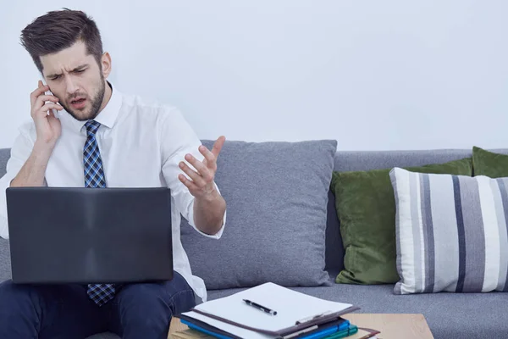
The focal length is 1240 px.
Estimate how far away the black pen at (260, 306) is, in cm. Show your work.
Edges: (242, 299), (276, 314)
True size parallel to the image plane: about 9.0 cm
Size in pixels = sqrt((276 - 242)^2 + (314 - 299)^2) = 37 px
Distance = focal length * true size / size in pixels = 1240 * 9.0 / 37 = 301.6 cm
